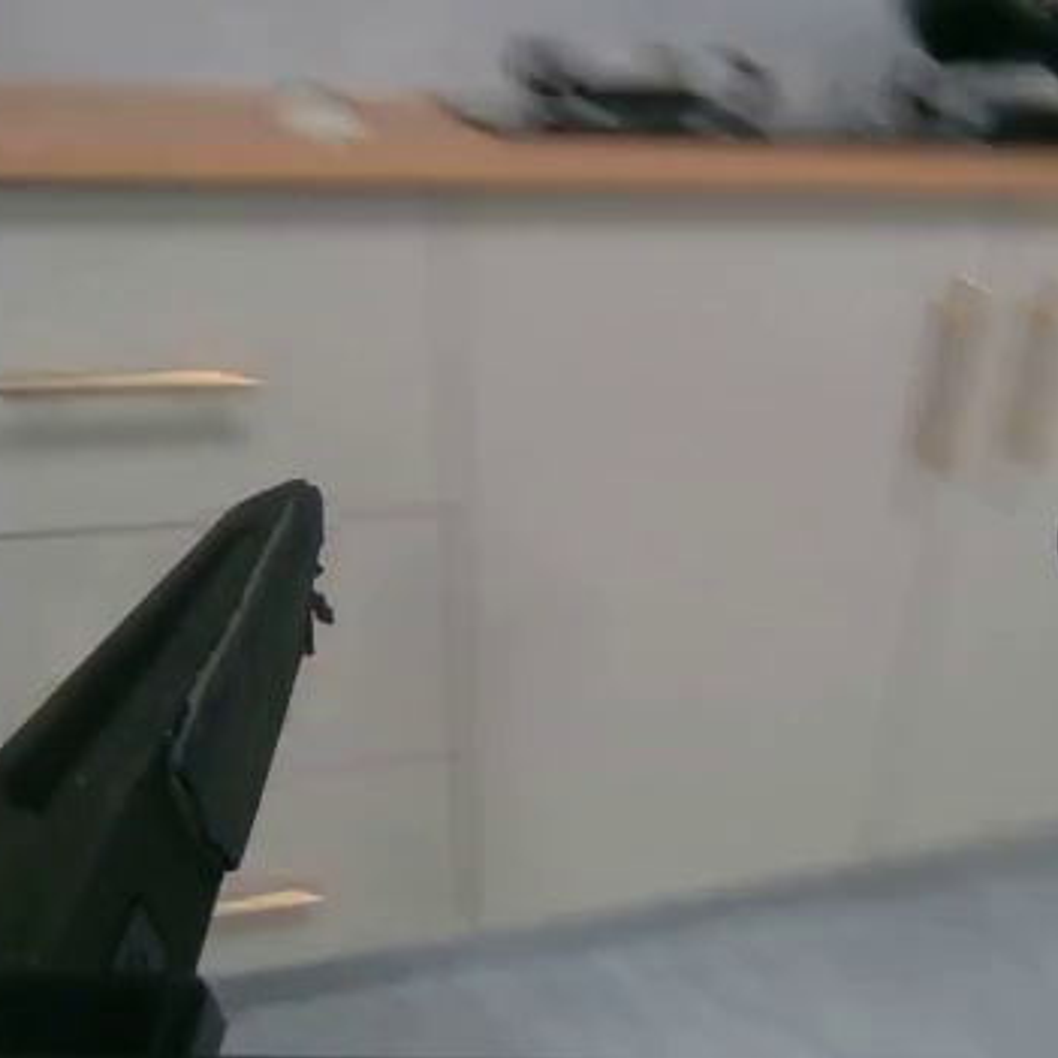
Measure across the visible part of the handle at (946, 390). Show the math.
True span ~ 17.6 cm
Edges: (929, 472), (970, 277)
Span in pixels = sqrt((970 - 929)**2 + (472 - 277)**2) = 199 px
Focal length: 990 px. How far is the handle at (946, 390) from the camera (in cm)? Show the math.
Distance from the camera = focal length * true span / span in pixels = 990 * 17.6 / 199 = 87.6 cm
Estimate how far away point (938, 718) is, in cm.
107.8
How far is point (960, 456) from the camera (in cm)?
89.4
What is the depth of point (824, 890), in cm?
112.8
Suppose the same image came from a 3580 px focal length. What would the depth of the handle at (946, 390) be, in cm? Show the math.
Distance from the camera = focal length * true span / span in pixels = 3580 * 17.6 / 199 = 316.6 cm
